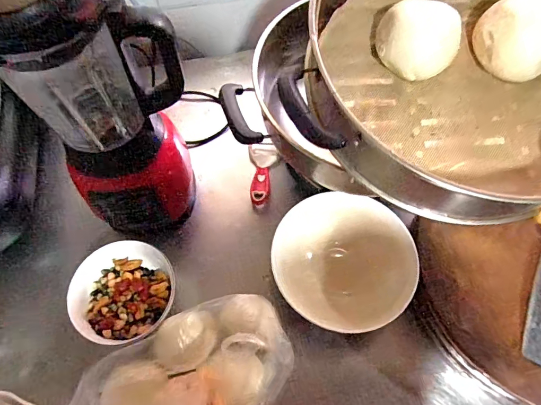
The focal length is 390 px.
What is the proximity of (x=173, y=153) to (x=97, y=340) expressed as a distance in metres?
0.293

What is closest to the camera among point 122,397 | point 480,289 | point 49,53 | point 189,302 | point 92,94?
point 49,53

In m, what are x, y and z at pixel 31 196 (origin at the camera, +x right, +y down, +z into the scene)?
(-0.434, -0.011, 0.701)

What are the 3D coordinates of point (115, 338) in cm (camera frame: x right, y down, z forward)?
(-22.6, 19.9, 56.4)

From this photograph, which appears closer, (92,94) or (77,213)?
(92,94)

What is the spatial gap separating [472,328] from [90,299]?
0.566 meters

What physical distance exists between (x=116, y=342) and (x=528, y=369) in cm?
57.3

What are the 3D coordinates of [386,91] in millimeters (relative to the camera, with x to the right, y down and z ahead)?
(134, -127, 444)

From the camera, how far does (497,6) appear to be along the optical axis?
1.359 ft

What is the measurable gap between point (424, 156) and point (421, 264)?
233 mm

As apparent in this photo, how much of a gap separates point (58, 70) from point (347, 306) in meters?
0.503

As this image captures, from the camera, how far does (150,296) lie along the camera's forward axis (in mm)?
593

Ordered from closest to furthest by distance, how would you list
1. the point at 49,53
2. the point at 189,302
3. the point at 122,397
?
the point at 49,53
the point at 122,397
the point at 189,302

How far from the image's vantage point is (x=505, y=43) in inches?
16.12

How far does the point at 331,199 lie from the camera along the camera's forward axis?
62.3 cm

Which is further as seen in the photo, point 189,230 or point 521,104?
point 189,230

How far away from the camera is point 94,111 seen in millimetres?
430

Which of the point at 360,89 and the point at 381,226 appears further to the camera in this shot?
the point at 381,226

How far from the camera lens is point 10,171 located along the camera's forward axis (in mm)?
661

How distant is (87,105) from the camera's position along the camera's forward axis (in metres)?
0.419

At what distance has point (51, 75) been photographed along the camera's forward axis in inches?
14.54

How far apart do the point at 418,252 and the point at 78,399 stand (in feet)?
1.675

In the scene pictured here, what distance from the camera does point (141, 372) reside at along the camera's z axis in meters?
0.519
